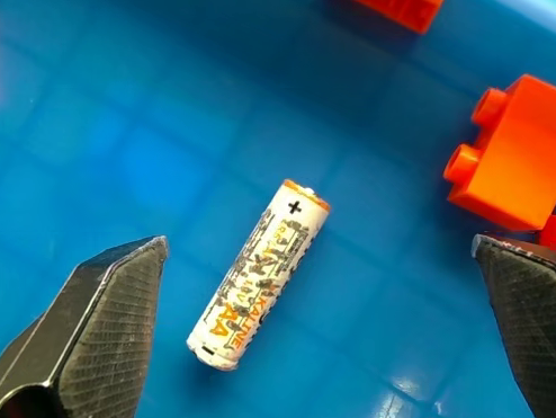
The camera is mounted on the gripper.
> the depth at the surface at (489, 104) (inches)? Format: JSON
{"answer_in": 5}
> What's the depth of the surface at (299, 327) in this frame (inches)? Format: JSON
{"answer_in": 5}
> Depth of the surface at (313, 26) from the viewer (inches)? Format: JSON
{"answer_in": 5}
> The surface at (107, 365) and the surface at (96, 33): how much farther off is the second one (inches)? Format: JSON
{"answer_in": 3}
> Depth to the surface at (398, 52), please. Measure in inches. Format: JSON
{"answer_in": 5}
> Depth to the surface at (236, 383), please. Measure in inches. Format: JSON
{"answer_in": 5}
